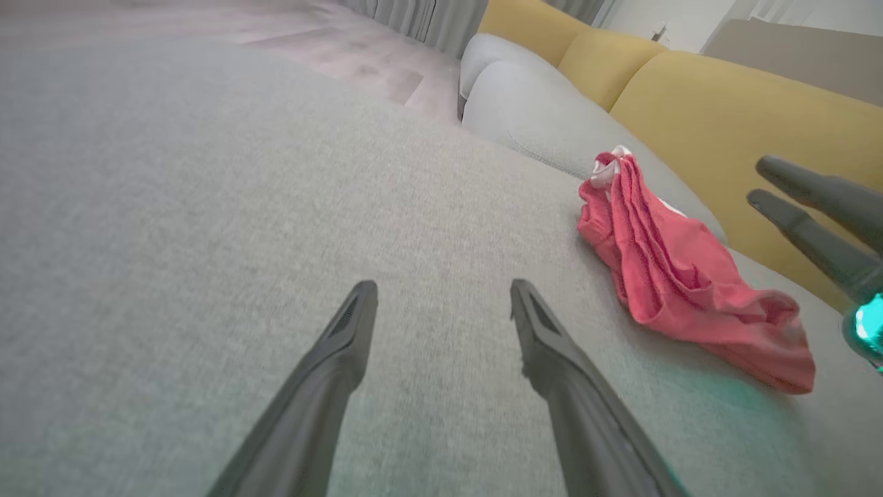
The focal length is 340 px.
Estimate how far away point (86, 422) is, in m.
0.10
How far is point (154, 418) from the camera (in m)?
0.10
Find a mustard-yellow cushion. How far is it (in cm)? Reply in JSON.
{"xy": [715, 112], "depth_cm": 92.0}
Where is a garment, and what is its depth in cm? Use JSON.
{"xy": [685, 294], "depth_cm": 19.2}
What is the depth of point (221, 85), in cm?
26.2
